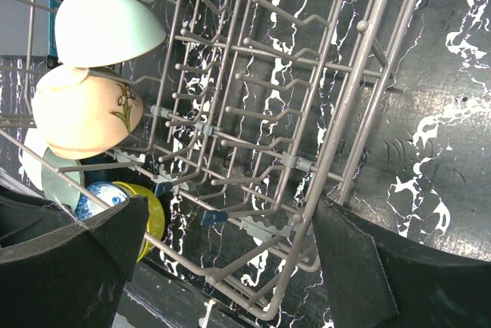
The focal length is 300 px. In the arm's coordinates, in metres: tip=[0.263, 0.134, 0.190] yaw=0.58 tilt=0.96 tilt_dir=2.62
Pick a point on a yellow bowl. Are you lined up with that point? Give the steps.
Yellow bowl: pixel (157, 214)
Going straight down, the gripper lands at: (329, 176)
Error right in the picture ≈ -0.225 m
Error up in the picture ≈ -0.059 m
Picture right, in the arm's axes = (cos(yaw), sin(yaw)) = (cos(0.58), sin(0.58)) = (0.836, 0.548)
Picture up, in the arm's axes = (-sin(yaw), cos(yaw)) = (-0.548, 0.836)
Move = error right × picture right + error up × picture up = -0.225 × (0.836, 0.548) + (-0.059) × (-0.548, 0.836) = (-0.156, -0.173) m
Target = tip + move = (0.263, 0.134) + (-0.156, -0.173) = (0.107, -0.039) m
Length of the move = √((-0.156)² + (-0.173)²) = 0.233 m
Lined up (within 0.02 m)? 0.233 ≥ 0.02, so no
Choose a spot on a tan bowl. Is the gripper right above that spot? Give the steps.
Tan bowl: pixel (86, 106)
Going straight down, the gripper lands at: (329, 176)
Error right in the picture ≈ -0.214 m
Error up in the picture ≈ 0.072 m
Picture right, in the arm's axes = (cos(yaw), sin(yaw)) = (cos(0.58), sin(0.58)) = (0.836, 0.548)
Picture up, in the arm's axes = (-sin(yaw), cos(yaw)) = (-0.548, 0.836)
Move = error right × picture right + error up × picture up = -0.214 × (0.836, 0.548) + 0.072 × (-0.548, 0.836) = (-0.218, -0.057) m
Target = tip + move = (0.263, 0.134) + (-0.218, -0.057) = (0.045, 0.077) m
Length of the move = √((-0.218)² + (-0.057)²) = 0.225 m
Lined up (within 0.02 m)? 0.225 ≥ 0.02, so no
